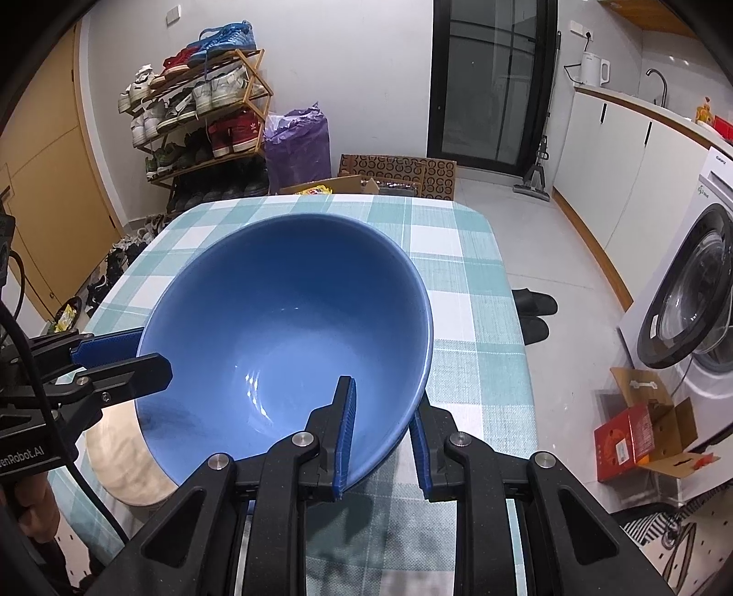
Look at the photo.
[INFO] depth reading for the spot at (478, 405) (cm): 24.2
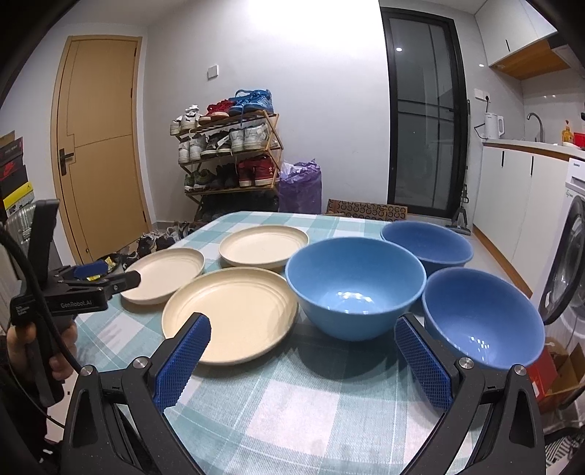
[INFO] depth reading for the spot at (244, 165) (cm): 114.9
